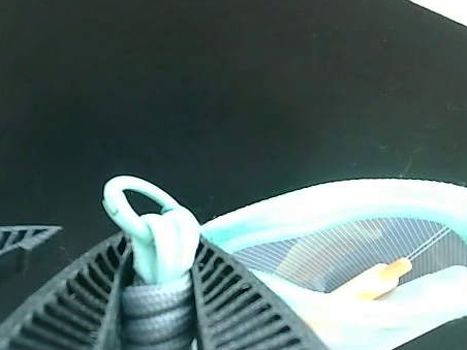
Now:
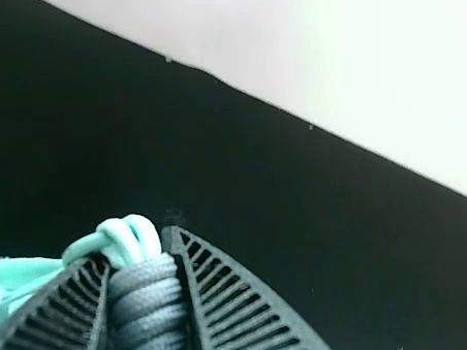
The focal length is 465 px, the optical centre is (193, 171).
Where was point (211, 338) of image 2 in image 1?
on the gripper
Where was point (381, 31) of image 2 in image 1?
out of view
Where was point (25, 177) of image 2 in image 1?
[291, 78]
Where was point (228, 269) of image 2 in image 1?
on the gripper
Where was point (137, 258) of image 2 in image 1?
moved
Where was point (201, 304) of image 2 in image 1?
on the gripper
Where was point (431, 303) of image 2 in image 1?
out of view
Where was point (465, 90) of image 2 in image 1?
out of view
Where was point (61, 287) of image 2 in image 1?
on the gripper
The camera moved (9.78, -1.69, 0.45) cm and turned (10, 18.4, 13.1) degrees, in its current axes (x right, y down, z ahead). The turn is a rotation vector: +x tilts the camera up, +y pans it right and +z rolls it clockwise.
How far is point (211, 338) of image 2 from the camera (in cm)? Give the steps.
In image 1: it moves with the camera, so can't triangulate
Depth ≈ 8.9 cm
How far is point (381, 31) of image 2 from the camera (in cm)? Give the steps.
In image 1: out of view, so can't triangulate
Depth ≈ 40.8 cm
